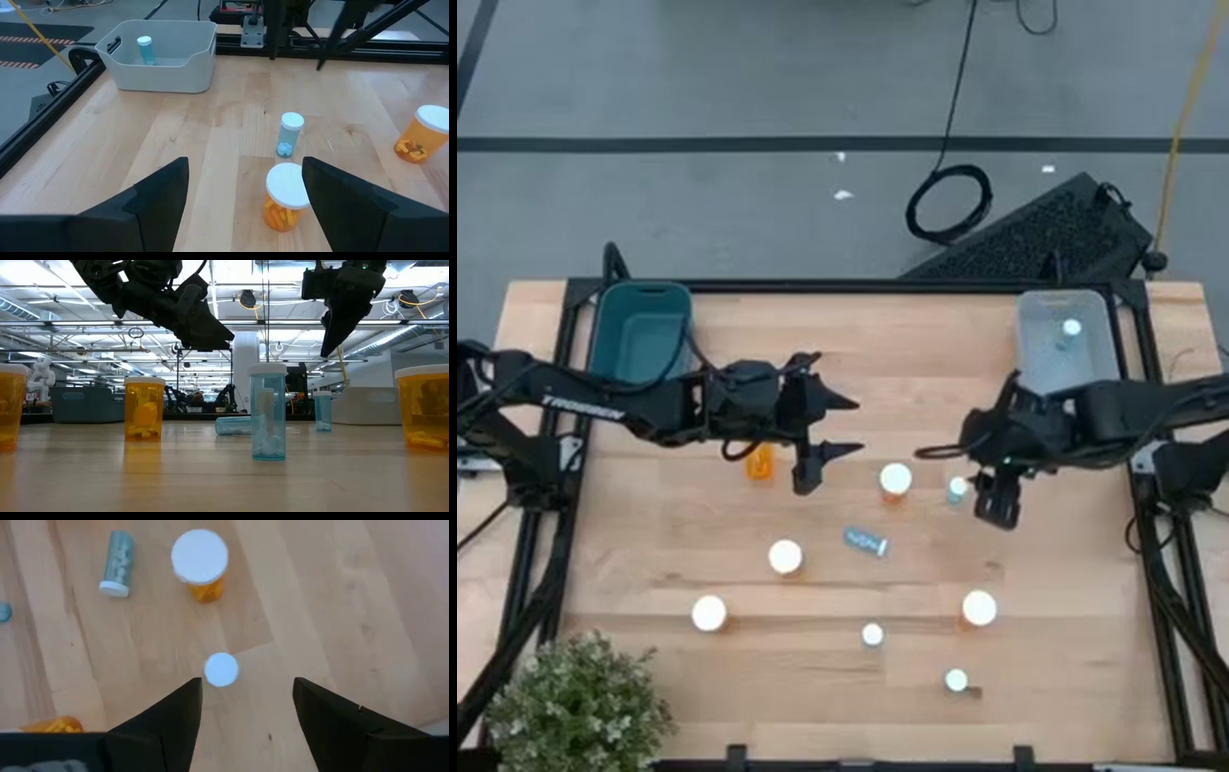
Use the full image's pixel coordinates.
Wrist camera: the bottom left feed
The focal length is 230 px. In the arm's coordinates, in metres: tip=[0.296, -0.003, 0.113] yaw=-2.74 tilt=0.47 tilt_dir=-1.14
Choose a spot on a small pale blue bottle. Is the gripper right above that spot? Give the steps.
Small pale blue bottle: at (222, 669)
Spot straight below the gripper: (237, 678)
Offset right in the picture ≈ -0.014 m
Offset up in the picture ≈ 0.008 m
Picture right, in the arm's axes = (cos(yaw), sin(yaw)) = (cos(-2.74), sin(-2.74)) = (-0.920, -0.391)
Picture up, in the arm's axes = (-sin(yaw), cos(yaw)) = (0.391, -0.920)
Move = offset right · picture right + offset up · picture up = -0.014 · (-0.920, -0.391) + 0.008 · (0.391, -0.920) = (0.016, -0.002) m
Goal = tip + move = (0.296, -0.003) + (0.016, -0.002) = (0.312, -0.005) m
Distance to move = √(0.016² + (-0.002)²) = 0.016 m
Lined up (within 0.02 m)? 0.016 < 0.02, so yes
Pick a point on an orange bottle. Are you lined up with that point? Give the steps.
Orange bottle: at (201, 560)
Spot straight below the gripper: (237, 678)
Offset right in the picture ≈ -0.030 m
Offset up in the picture ≈ 0.093 m
Picture right, in the arm's axes = (cos(yaw), sin(yaw)) = (cos(-2.74), sin(-2.74)) = (-0.920, -0.391)
Picture up, in the arm's axes = (-sin(yaw), cos(yaw)) = (0.391, -0.920)
Move = offset right · picture right + offset up · picture up = -0.030 · (-0.920, -0.391) + 0.093 · (0.391, -0.920) = (0.064, -0.074) m
Goal = tip + move = (0.296, -0.003) + (0.064, -0.074) = (0.360, -0.077) m
Distance to move = √(0.064² + (-0.074)²) = 0.098 m
Lined up (within 0.02 m)? 0.098 ≥ 0.02, so no
